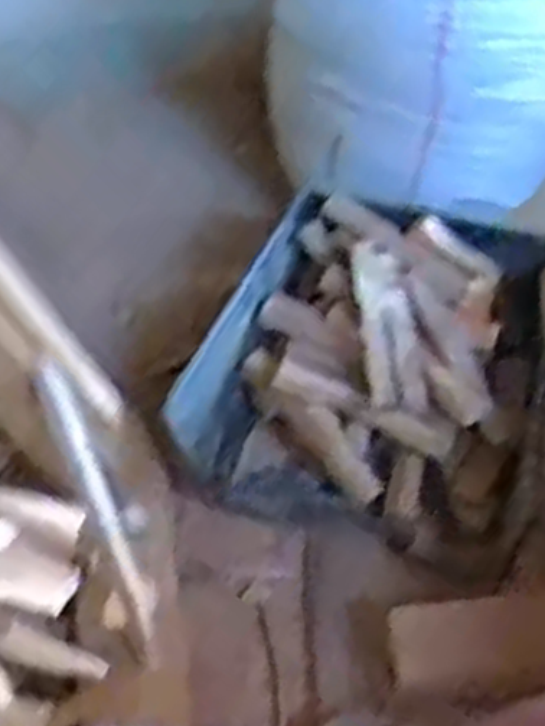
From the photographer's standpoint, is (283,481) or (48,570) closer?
(48,570)

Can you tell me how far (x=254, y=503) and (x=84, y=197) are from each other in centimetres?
98.2

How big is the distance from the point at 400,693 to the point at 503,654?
0.131 metres

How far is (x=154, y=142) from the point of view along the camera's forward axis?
2.064 metres

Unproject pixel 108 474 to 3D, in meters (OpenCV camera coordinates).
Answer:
(-0.181, 0.122, 1.268)

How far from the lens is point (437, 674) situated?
1.280m

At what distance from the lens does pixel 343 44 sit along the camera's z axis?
4.659 feet

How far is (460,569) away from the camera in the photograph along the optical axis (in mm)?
1371

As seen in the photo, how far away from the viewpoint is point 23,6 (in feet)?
6.516

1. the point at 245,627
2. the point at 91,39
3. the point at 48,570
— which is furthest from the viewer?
the point at 91,39

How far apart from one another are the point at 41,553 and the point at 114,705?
17.6 centimetres

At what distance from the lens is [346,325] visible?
143.9 centimetres

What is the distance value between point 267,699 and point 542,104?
2.684 feet

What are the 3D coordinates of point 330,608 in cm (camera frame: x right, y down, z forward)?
(7.1, 29.7, 141.5)

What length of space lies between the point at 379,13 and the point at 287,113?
0.273 meters

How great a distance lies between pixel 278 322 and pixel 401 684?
0.453 metres

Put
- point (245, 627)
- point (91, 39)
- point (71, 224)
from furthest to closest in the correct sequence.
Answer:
point (71, 224), point (91, 39), point (245, 627)

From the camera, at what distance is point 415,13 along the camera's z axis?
1301 millimetres

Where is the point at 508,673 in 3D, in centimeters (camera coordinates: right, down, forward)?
(25.1, 33.0, 124.7)

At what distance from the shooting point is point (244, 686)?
125.4 centimetres

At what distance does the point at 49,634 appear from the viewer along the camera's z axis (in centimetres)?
119.6

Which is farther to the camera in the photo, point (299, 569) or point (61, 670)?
point (299, 569)

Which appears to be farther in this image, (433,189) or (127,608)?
(433,189)
